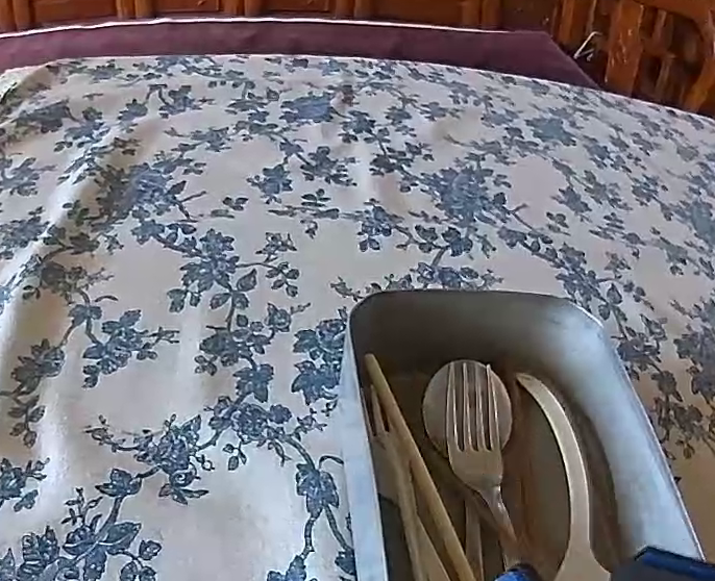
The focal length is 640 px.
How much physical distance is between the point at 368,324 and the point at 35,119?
393 millimetres

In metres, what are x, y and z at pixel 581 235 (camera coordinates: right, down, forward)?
(0.162, -0.043, 0.446)

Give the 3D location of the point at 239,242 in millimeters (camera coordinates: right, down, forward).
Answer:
(-71, -30, 387)

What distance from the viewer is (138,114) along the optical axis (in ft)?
1.729

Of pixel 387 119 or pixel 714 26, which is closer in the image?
pixel 387 119

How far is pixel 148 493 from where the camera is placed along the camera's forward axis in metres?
0.245

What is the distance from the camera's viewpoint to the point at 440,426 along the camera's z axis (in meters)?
0.276

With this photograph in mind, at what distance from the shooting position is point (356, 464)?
23.5cm

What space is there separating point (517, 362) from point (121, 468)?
0.631ft

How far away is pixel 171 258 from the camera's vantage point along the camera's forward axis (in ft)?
1.211

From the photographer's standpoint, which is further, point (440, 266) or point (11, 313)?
point (440, 266)

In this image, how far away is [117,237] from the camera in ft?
1.237

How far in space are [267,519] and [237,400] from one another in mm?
65

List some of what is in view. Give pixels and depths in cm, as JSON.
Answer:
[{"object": "metal tray", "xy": [378, 575], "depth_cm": 18.1}, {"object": "fork", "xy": [476, 440], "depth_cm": 27.4}]

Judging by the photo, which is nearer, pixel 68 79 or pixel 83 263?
pixel 83 263

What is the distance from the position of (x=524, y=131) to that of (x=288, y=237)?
0.299 meters

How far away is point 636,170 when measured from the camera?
1.844 ft

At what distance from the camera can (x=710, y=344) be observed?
376 millimetres
